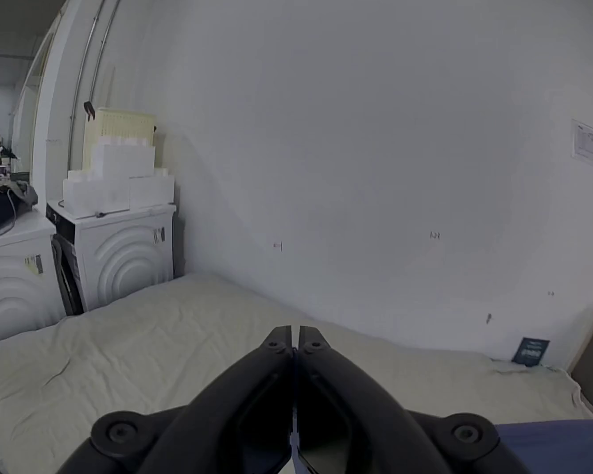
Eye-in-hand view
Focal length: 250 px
<question>From the camera, how far is the surface at (x=273, y=195), in cm? Leave out the unit.</question>
<answer>110.7</answer>
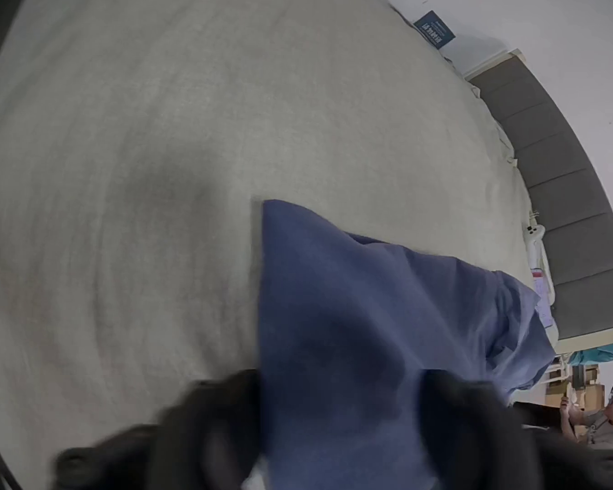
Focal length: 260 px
<question>From the camera, how far is the surface at (x=527, y=171), in cm? Leave out the unit.</question>
<answer>60.8</answer>
